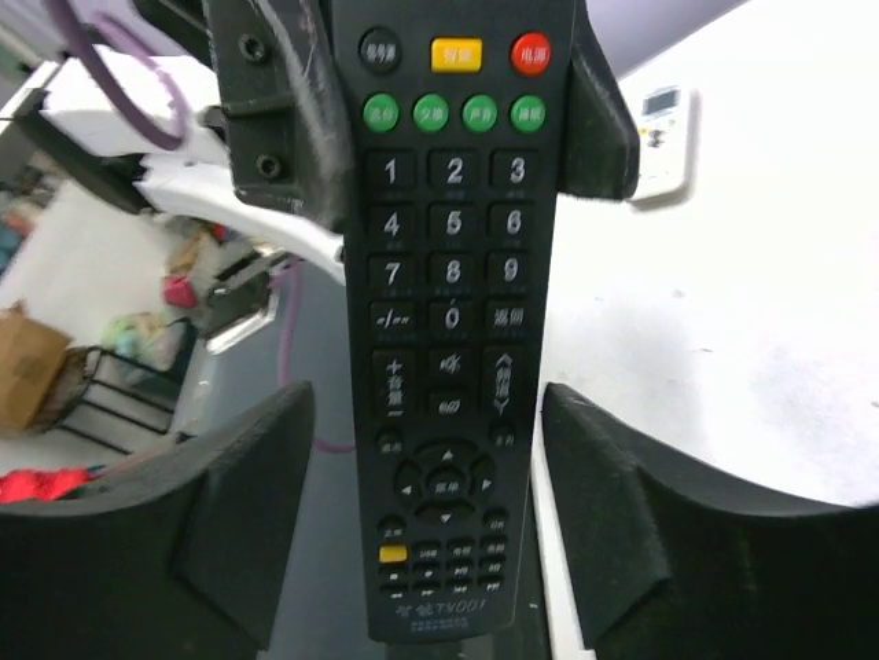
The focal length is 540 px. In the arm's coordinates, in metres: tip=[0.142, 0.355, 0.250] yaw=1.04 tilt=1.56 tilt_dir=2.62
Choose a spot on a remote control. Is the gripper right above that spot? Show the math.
Remote control: at (447, 316)
Where the gripper would land: (426, 396)
Offset right in the picture ≈ 0.023 m
Offset up in the picture ≈ 0.002 m
Picture right, in the arm's axes = (cos(yaw), sin(yaw)) = (cos(1.04), sin(1.04)) = (0.506, 0.862)
Picture up, in the arm's axes = (-sin(yaw), cos(yaw)) = (-0.862, 0.506)
Move = offset right × picture right + offset up × picture up = 0.023 × (0.506, 0.862) + 0.002 × (-0.862, 0.506) = (0.010, 0.021) m
Target = tip + move = (0.142, 0.355) + (0.010, 0.021) = (0.152, 0.376) m
Length of the move = √(0.010² + 0.021²) = 0.023 m
Lined up (within 0.02 m)? 0.023 ≥ 0.02, so no
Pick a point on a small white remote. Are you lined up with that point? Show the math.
Small white remote: at (666, 138)
Where the gripper would land: (426, 396)
Offset right in the picture ≈ 0.087 m
Offset up in the picture ≈ 0.330 m
Picture right, in the arm's axes = (cos(yaw), sin(yaw)) = (cos(1.04), sin(1.04)) = (0.506, 0.862)
Picture up, in the arm's axes = (-sin(yaw), cos(yaw)) = (-0.862, 0.506)
Move = offset right × picture right + offset up × picture up = 0.087 × (0.506, 0.862) + 0.330 × (-0.862, 0.506) = (-0.240, 0.242) m
Target = tip + move = (0.142, 0.355) + (-0.240, 0.242) = (-0.098, 0.597) m
Length of the move = √((-0.240)² + 0.242²) = 0.341 m
Lined up (within 0.02 m)? 0.341 ≥ 0.02, so no
